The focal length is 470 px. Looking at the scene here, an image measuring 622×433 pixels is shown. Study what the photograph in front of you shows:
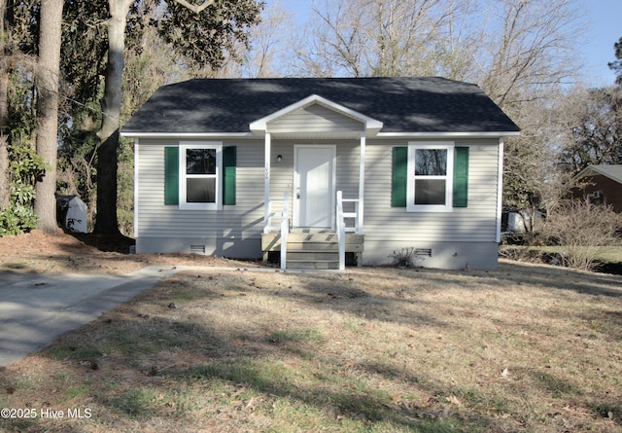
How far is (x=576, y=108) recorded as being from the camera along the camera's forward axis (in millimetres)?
26312

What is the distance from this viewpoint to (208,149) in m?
11.1

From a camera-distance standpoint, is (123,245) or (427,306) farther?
(123,245)

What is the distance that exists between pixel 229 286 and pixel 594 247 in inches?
416

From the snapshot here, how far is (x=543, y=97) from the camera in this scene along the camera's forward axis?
20344 millimetres

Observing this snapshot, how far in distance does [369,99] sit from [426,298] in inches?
272

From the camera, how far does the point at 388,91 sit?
12.9 metres

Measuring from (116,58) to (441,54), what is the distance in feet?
43.7

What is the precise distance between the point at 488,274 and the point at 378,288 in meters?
3.34

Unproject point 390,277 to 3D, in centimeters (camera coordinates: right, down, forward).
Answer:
(147, 114, 866)

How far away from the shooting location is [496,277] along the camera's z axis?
9.30 meters

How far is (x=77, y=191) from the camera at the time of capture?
1884 centimetres

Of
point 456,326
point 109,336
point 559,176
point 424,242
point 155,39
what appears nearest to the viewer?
point 109,336

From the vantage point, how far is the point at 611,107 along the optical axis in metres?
33.8

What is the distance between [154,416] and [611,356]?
166 inches

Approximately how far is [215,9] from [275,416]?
15.7 m

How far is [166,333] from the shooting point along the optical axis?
4.68 metres

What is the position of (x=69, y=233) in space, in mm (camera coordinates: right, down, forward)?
(-6820, 467, 13156)

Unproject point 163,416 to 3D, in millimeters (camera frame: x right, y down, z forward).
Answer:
(-944, 1284, 2988)

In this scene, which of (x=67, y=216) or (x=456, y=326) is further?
(x=67, y=216)

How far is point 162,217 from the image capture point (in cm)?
1123

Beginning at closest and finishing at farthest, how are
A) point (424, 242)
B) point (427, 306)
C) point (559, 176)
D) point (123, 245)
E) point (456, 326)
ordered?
point (456, 326)
point (427, 306)
point (424, 242)
point (123, 245)
point (559, 176)
